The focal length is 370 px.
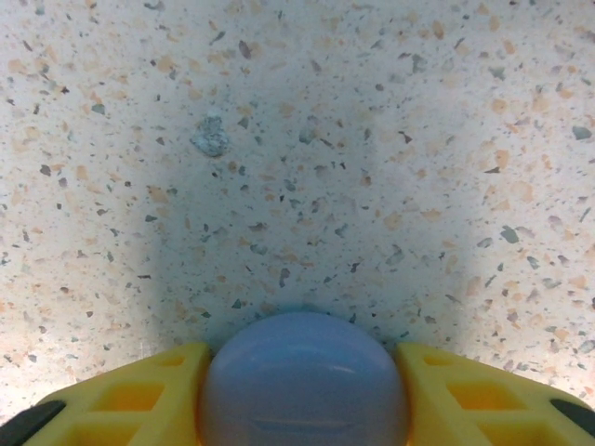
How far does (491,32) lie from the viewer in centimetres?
7.5

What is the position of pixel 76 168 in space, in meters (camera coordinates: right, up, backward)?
(-0.051, 0.013, -0.084)

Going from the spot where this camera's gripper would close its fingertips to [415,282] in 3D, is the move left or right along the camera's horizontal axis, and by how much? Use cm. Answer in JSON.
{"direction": "right", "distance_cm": 2.7}

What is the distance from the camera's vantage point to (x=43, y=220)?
87 millimetres

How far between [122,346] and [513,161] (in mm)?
106

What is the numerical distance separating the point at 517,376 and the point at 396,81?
65 millimetres

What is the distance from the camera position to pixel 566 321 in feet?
0.30

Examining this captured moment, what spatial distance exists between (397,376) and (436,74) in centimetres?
6.6

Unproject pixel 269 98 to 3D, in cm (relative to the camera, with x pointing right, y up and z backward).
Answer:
(-0.6, 2.8, -7.9)

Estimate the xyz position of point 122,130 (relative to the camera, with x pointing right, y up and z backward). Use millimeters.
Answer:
(-40, 22, -81)

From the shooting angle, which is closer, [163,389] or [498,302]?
[163,389]

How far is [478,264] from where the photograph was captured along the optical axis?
8.7 cm

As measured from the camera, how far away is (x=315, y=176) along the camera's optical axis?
3.26 inches

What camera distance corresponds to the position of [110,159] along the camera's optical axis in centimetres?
8.3

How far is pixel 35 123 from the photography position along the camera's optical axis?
8.1cm

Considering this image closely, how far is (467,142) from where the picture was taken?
0.08 m

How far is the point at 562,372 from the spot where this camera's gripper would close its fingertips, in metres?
0.07

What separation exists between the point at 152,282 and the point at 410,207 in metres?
0.07

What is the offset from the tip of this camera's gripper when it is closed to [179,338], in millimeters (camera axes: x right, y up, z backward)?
(-32, 6, -1)

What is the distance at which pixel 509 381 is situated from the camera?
6.9 cm

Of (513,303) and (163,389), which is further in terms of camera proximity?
(513,303)

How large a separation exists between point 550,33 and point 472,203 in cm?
3.8

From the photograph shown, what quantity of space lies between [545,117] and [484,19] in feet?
0.08
